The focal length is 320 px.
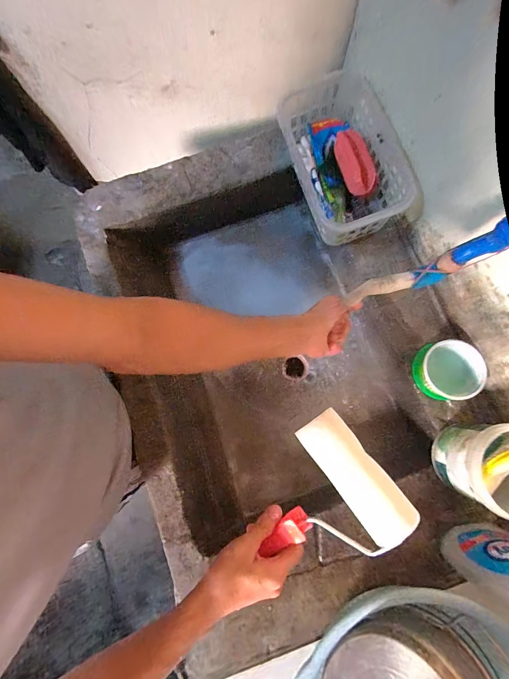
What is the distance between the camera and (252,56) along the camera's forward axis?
65.3 centimetres

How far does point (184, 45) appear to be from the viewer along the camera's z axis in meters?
0.620

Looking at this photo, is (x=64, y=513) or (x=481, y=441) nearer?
(x=64, y=513)

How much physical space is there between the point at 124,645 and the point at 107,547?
112.4 cm

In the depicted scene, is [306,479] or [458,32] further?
[306,479]

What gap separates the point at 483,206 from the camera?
42.2 centimetres

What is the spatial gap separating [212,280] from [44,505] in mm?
578

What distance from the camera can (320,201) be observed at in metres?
0.627

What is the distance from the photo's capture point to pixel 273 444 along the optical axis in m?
0.673

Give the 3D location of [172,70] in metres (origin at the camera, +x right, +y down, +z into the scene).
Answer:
(-0.172, -0.566, 0.676)

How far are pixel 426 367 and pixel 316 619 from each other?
427mm

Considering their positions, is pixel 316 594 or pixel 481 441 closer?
pixel 481 441

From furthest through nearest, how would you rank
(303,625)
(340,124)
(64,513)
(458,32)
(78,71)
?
1. (78,71)
2. (340,124)
3. (303,625)
4. (458,32)
5. (64,513)

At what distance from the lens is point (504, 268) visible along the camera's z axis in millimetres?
431

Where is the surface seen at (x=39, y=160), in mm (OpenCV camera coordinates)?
(-643, -535, 960)

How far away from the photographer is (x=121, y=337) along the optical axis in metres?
0.277

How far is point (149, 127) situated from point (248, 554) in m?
0.962

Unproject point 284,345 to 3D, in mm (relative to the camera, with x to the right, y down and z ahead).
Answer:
(40, 8, 423)

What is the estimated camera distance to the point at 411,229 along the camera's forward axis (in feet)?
1.907

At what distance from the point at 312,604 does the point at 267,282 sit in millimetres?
625

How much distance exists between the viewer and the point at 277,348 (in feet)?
1.362

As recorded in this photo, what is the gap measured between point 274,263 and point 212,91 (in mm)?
406

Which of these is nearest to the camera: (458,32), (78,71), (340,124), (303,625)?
(458,32)
